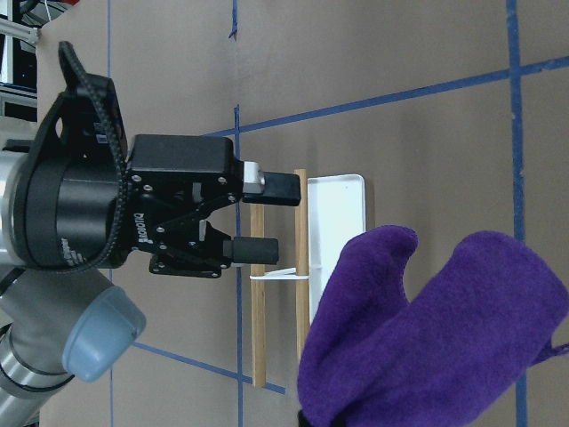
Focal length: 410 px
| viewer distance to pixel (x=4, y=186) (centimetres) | 24.6 |
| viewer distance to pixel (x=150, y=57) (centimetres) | 83.2 |
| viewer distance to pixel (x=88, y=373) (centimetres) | 33.5 |
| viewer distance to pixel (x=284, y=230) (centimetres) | 61.2 |
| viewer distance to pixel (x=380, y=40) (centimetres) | 51.4 |
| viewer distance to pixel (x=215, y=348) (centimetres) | 71.2 |
